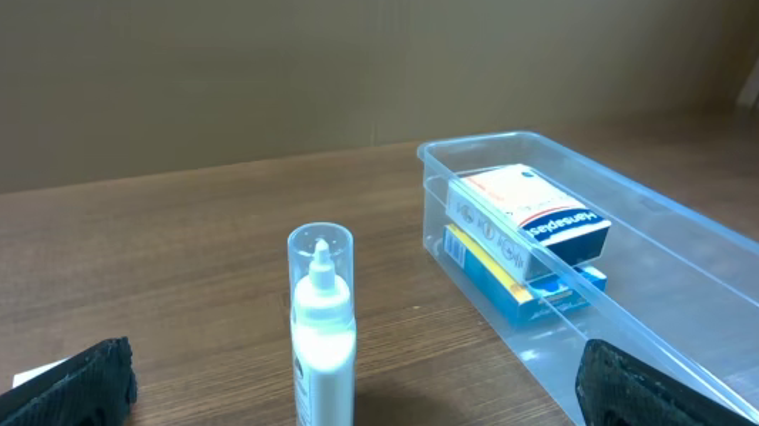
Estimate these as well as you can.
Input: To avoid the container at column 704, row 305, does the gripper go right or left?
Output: left
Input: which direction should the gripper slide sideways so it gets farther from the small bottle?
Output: right
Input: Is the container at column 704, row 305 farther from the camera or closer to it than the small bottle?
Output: farther
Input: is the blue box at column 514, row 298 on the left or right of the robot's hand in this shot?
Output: right
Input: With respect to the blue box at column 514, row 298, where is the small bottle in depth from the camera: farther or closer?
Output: closer
